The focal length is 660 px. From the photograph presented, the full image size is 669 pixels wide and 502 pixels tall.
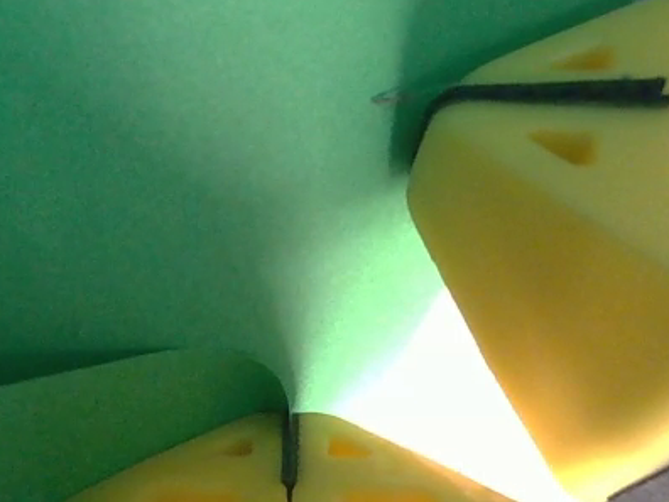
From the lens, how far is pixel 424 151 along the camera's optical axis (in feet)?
0.231

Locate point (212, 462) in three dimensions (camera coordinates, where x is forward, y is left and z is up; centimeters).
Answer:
(7.5, 1.4, -2.4)

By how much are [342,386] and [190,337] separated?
0.031 metres

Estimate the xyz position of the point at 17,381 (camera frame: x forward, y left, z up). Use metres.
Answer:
(0.064, 0.031, -0.013)

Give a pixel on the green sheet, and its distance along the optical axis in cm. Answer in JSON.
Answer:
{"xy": [80, 56], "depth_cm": 4.9}

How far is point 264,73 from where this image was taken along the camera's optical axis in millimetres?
59

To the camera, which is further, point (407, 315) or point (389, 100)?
point (407, 315)

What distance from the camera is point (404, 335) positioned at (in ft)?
0.327

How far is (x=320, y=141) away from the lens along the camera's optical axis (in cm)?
6.8

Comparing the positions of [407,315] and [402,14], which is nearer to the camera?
[402,14]

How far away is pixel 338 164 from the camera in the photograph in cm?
7.1

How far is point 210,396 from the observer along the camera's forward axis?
79 mm

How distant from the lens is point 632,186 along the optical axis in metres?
0.056

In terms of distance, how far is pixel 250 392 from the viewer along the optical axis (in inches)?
3.33

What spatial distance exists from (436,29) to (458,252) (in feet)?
0.077

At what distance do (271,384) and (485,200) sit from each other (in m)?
0.039
